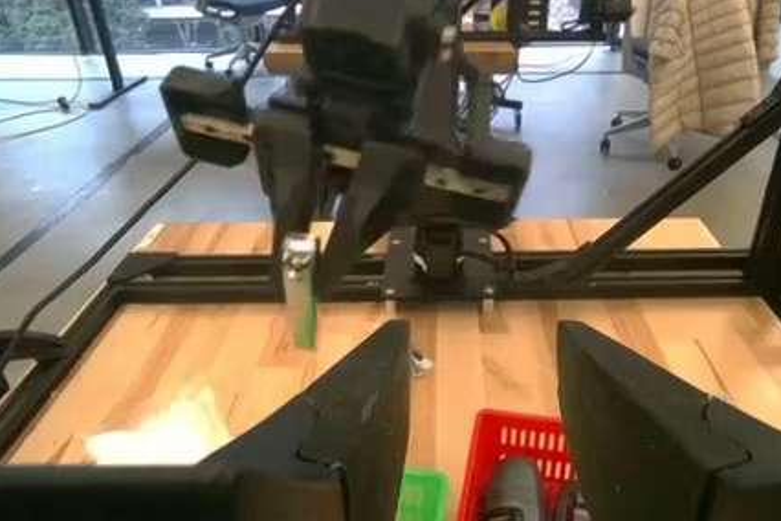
From the lens, the red basket at pixel 510,432 is about 45 cm away.
To point right at the red basket at pixel 510,432, I need to shift 4 cm right and 23 cm down.
